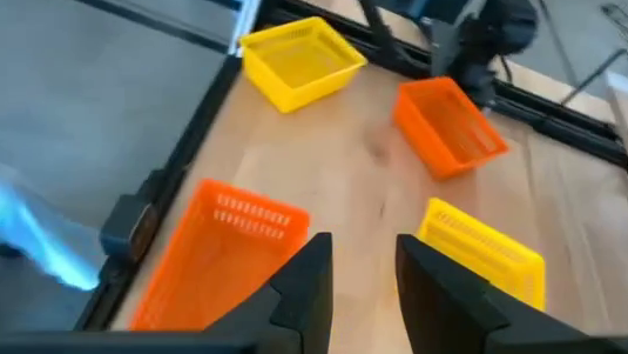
closer one? point (106, 279) / point (598, 179)

point (106, 279)

Depth of point (622, 245) from the viewer?

57.2 cm

depth from camera for point (324, 134)

53.2 cm

Checking: how far is point (352, 2) from my camera right now?

73.2 cm

Work out how far point (191, 89) is from the camera's viewpoint.

159.5 cm

How much distance lies between point (514, 42) and point (598, 179), point to point?

30.1 cm

Give me the range from the camera to point (514, 42).

56.7 cm

